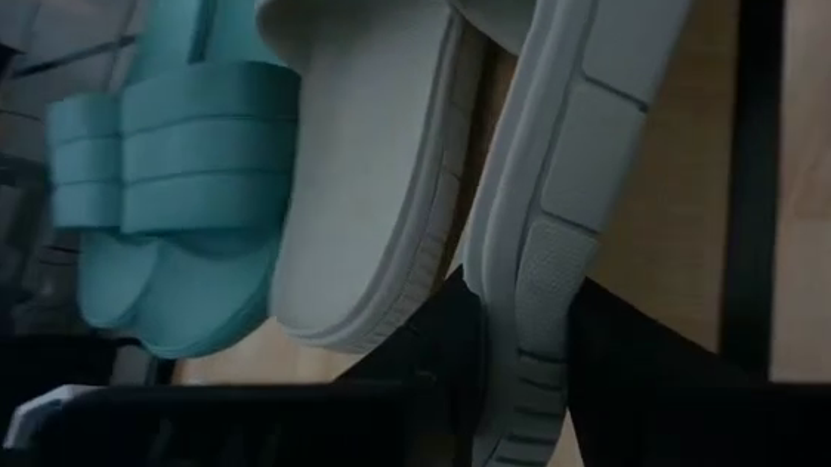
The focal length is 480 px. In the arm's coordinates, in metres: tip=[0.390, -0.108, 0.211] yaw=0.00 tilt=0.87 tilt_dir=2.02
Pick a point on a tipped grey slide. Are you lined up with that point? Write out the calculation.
Tipped grey slide: at (534, 285)
Where the gripper would land if lowered straight down: (655, 369)
Gap right in the picture ≈ 0.013 m (measured parallel to the ground, though from here the point appears left of the landing spot)
Gap up in the picture ≈ -0.005 m (measured parallel to the ground, though from here the point appears above the landing spot)
Picture right, in the arm's axes = (cos(yaw), sin(yaw)) = (cos(0.00), sin(0.00)) = (1.000, 0.000)
Picture up, in the arm's axes = (-sin(yaw), cos(yaw)) = (0.000, 1.000)
Move = gap right × picture right + gap up × picture up = 0.013 × (1.000, 0.000) + (-0.005) × (0.000, 1.000) = (0.013, -0.005) m
Goal = tip + move = (0.390, -0.108) + (0.013, -0.005) = (0.403, -0.113) m
Length of the move = √(0.013² + (-0.005)²) = 0.014 m
Lined up (within 0.02 m)? 0.014 < 0.02, so yes
